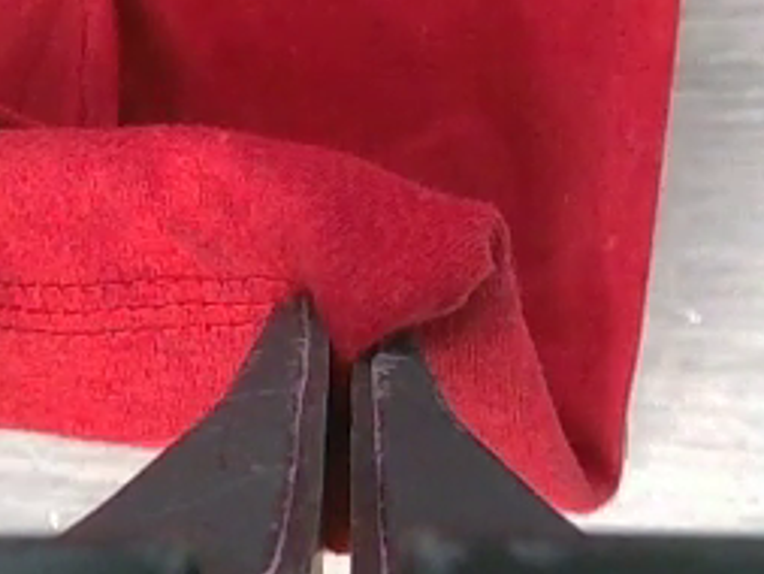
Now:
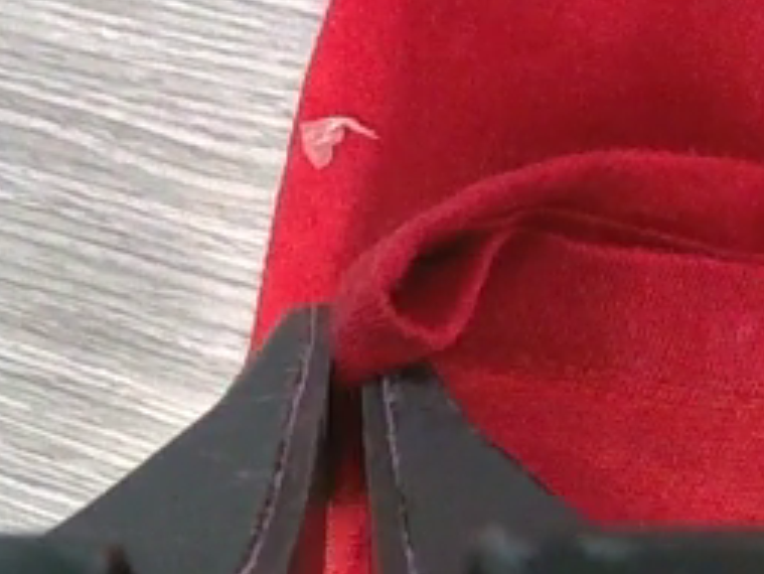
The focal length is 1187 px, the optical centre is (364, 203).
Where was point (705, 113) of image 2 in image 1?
out of view
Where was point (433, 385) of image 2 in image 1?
on the gripper
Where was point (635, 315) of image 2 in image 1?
out of view
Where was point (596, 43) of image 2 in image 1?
out of view
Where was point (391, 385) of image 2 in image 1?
on the gripper
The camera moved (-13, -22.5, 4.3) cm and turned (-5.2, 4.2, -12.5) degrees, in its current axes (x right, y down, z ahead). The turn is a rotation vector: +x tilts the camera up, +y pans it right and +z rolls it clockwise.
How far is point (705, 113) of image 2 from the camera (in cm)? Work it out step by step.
Match in image 1: out of view, so can't triangulate
Depth by eye: about 16.5 cm
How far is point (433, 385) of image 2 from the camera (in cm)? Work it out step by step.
Match in image 1: it moves with the camera, so can't triangulate
Depth by eye: about 11.5 cm
